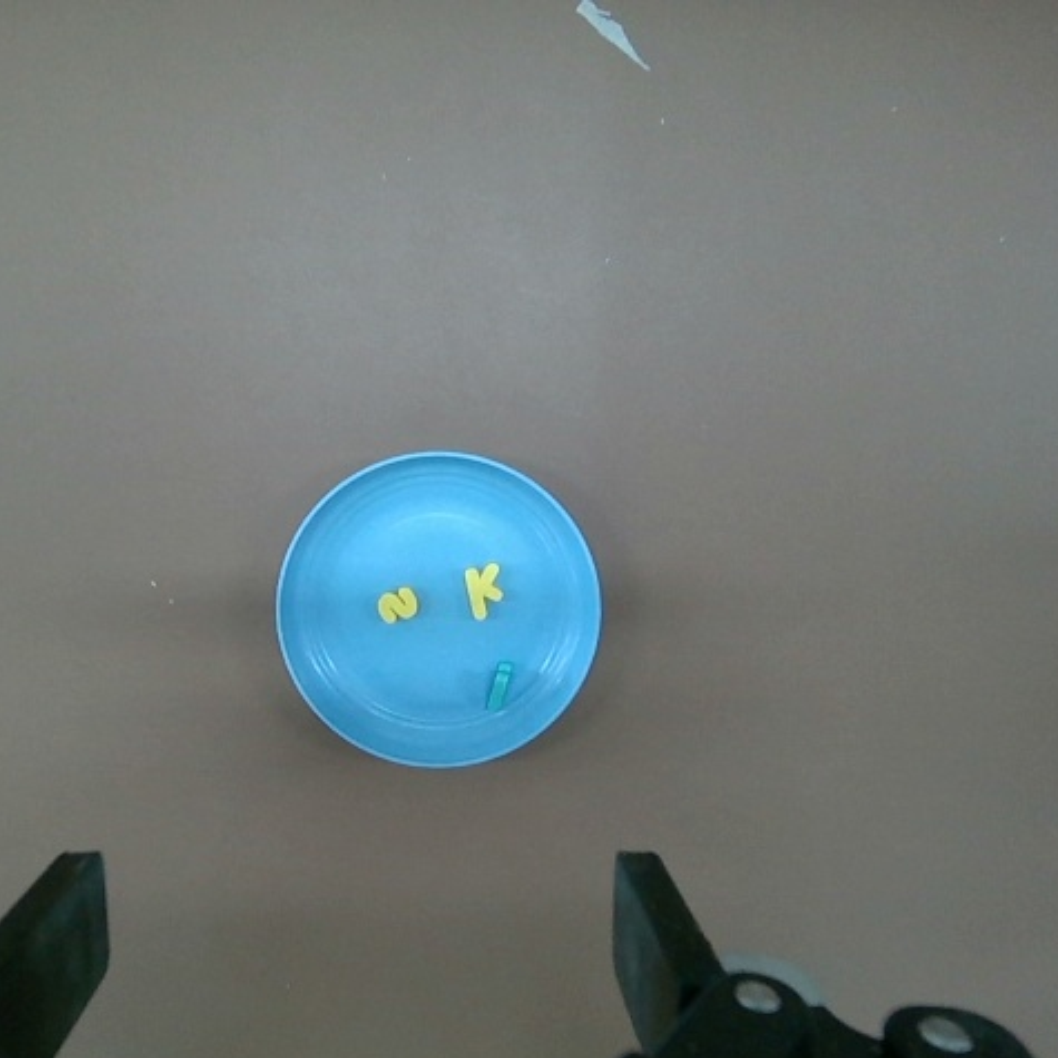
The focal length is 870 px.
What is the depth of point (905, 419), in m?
0.53
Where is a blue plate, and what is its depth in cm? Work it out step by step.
Pixel: (426, 684)
Edge pixels: (277, 609), (600, 609)
Size in the image = 600 − 277 = 323 px
Actual size ≈ 19.8 cm
Distance from the camera = focal length × actual size / size in the image = 870 × 19.8 / 323 = 53.3 cm
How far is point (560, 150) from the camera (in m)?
0.51
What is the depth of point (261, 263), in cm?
52.4
